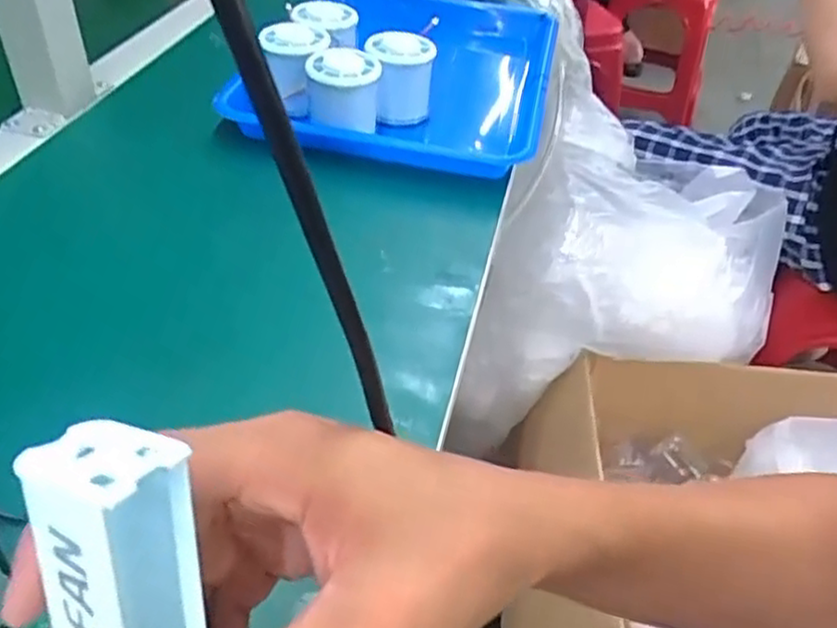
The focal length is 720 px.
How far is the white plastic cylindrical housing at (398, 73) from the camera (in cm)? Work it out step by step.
Opposite edges: (401, 31), (401, 126)
Physical span ≈ 7.8 cm
Span in the image = 126 - 31 = 95 px
Depth = focal length × physical span / span in the image = 720 × 7.8 / 95 = 59.1 cm
